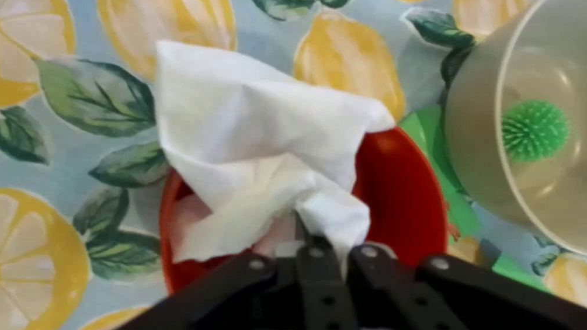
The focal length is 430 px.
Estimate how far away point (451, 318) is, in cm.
9.2
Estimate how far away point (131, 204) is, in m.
0.221
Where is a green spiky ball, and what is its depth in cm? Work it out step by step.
Position in the image: (533, 122)
Edges: (533, 100), (537, 160)
Size in the image = √((537 - 533)² + (160 - 100)²) = 60 px
Real size ≈ 3.6 cm
Distance from the camera = focal length · real size / size in the image = 430 · 3.6 / 60 = 25.8 cm
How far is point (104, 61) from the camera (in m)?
0.218
